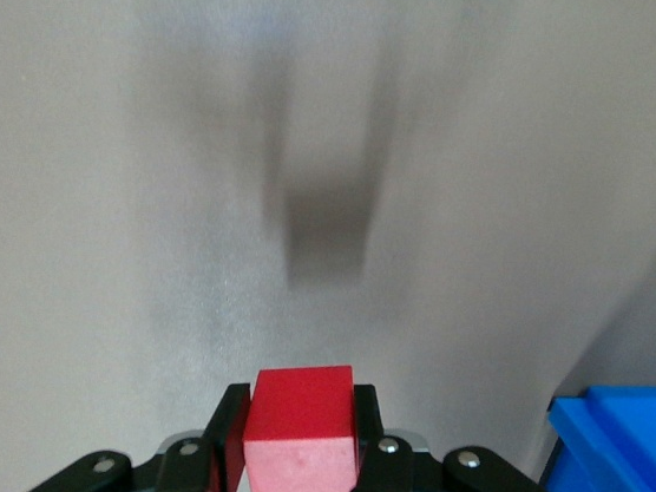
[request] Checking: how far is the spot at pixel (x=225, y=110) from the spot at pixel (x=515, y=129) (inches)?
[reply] 5.0 inches.
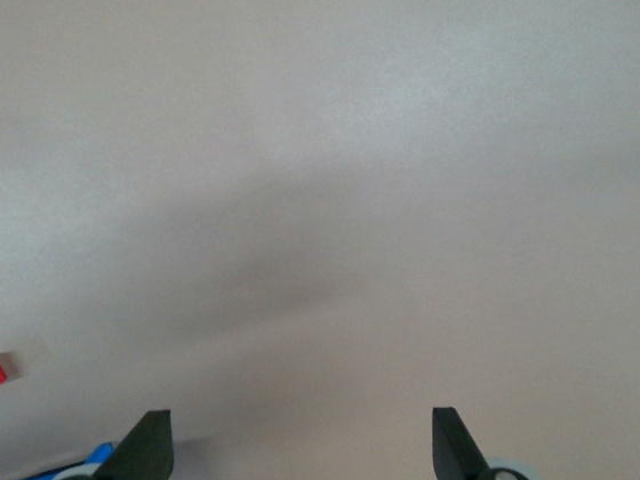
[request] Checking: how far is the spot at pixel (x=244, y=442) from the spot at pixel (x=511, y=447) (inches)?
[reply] 13.3 inches.
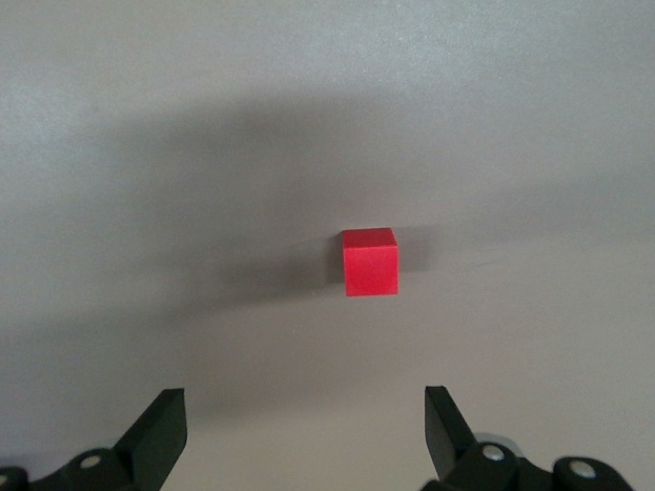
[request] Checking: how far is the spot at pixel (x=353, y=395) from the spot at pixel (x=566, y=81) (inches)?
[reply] 11.1 inches.
